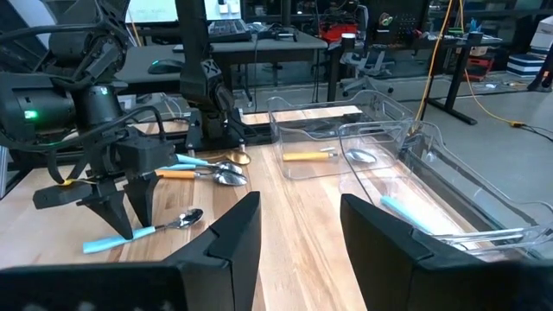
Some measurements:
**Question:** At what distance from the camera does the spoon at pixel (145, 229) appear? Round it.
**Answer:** 40 cm.

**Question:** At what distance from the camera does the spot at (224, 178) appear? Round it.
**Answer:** 51 cm.

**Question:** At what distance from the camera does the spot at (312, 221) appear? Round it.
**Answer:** 42 cm.

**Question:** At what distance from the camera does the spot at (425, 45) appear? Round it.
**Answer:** 220 cm.

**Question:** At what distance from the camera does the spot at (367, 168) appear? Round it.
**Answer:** 54 cm.

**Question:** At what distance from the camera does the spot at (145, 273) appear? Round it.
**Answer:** 3 cm.

